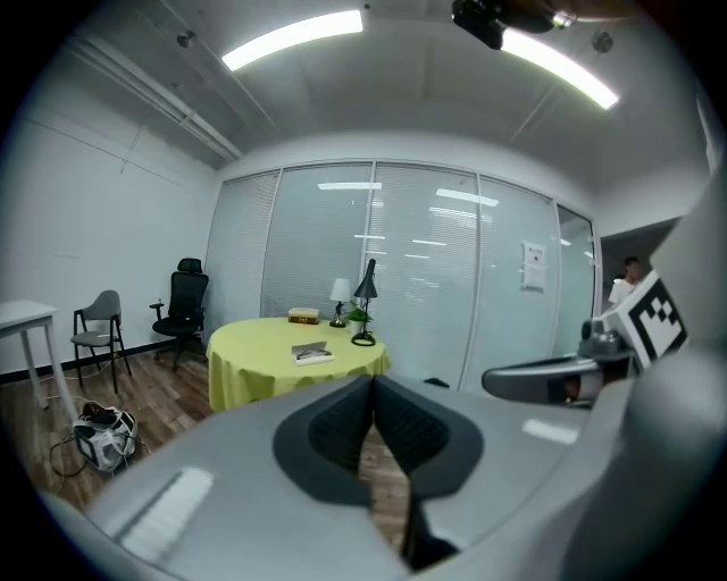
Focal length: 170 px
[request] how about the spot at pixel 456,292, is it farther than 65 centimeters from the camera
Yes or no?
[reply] yes
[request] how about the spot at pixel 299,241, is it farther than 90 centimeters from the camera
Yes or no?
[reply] yes
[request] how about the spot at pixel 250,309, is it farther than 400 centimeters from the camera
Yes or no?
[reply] no
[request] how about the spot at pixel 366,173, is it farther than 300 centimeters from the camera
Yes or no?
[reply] no
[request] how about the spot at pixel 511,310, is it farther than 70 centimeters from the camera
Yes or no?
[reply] yes
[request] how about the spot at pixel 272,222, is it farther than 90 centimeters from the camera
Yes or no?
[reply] yes
